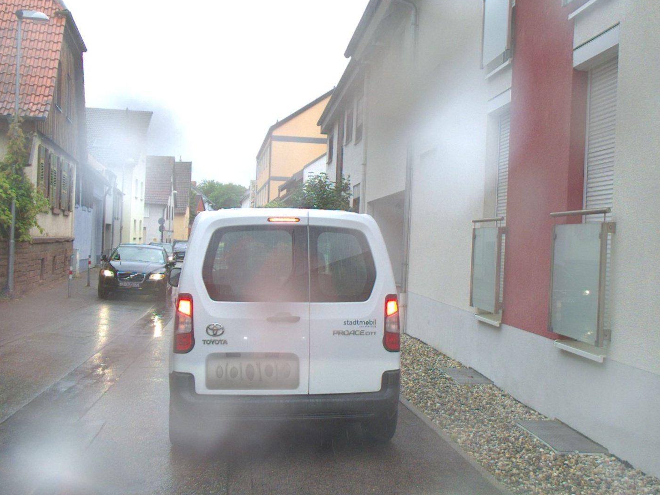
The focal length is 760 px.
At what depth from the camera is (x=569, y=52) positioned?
7.05 meters

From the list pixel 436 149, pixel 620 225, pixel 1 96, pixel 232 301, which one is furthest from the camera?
pixel 1 96

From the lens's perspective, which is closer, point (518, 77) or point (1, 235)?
point (518, 77)

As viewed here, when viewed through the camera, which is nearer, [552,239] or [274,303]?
[274,303]

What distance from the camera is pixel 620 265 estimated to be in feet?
19.4

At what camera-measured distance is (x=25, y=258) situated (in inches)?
733

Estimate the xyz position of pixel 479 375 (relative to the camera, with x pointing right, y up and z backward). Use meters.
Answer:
(1.82, -1.48, -9.18)

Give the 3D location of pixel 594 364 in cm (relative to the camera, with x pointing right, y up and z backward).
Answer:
(227, -95, -649)

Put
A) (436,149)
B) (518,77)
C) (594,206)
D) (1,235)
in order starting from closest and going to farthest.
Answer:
(594,206) → (518,77) → (436,149) → (1,235)

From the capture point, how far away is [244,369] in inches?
213

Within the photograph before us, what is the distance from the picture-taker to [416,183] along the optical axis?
13.8m

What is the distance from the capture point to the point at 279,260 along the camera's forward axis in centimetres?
552

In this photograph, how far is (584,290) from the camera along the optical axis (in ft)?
21.0

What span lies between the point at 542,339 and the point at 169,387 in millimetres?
3895

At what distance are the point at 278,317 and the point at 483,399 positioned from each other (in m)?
3.32

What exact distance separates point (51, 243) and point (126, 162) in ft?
85.2

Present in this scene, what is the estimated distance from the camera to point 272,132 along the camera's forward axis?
178 ft

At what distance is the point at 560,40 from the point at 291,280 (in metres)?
3.76

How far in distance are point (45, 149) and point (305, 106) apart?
34989 mm

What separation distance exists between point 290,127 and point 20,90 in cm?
3738

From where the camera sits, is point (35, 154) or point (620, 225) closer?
point (620, 225)

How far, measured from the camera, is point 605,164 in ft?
21.8

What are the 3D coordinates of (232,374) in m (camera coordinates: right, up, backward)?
(-0.69, -0.86, -5.38)
